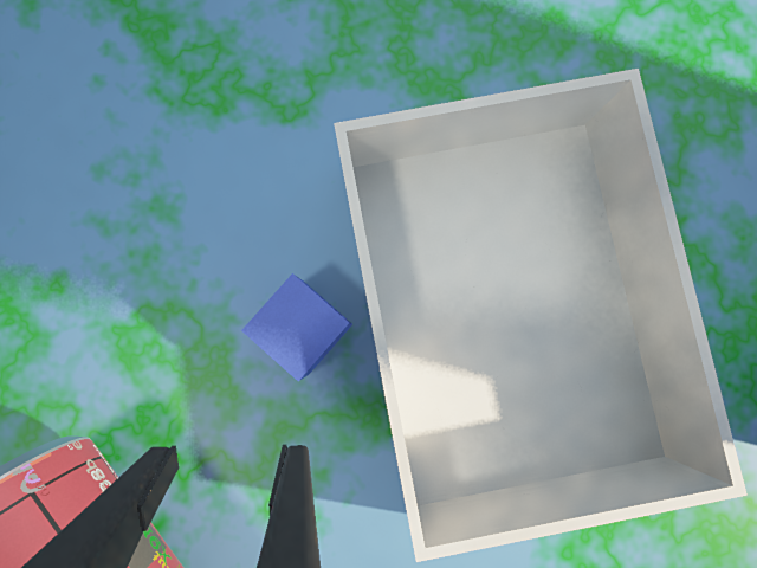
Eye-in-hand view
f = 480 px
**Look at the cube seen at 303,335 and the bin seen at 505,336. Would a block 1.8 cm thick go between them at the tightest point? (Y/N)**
N

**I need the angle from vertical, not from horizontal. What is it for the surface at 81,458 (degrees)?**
3

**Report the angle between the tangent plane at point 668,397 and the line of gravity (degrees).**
0

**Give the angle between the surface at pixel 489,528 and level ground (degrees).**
90

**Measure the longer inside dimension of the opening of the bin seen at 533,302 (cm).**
16.1

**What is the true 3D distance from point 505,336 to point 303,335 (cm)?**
9.5

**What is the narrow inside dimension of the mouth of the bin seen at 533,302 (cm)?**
11.7

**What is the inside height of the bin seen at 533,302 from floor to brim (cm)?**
4.3

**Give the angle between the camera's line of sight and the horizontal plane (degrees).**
84

